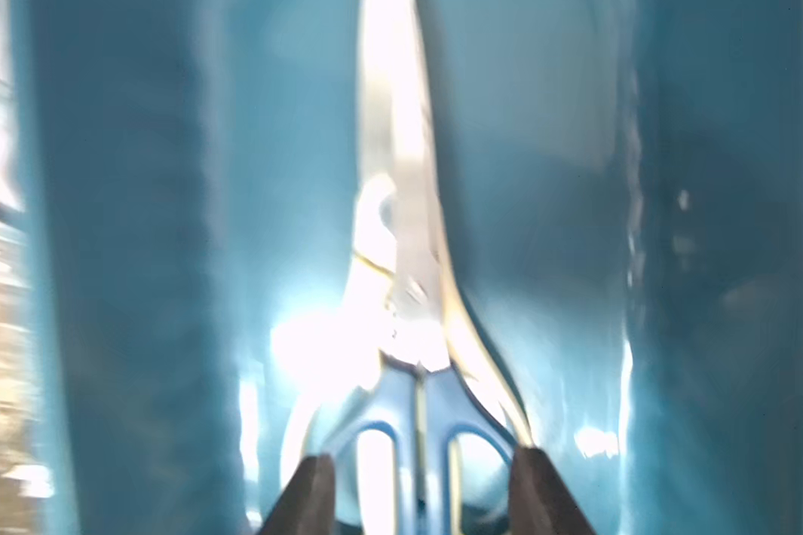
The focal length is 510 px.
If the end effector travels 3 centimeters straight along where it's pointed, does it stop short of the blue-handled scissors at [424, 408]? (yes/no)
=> yes
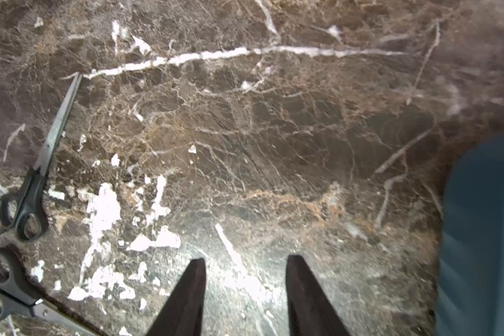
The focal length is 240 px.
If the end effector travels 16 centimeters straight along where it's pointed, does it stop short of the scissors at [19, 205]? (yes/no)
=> no
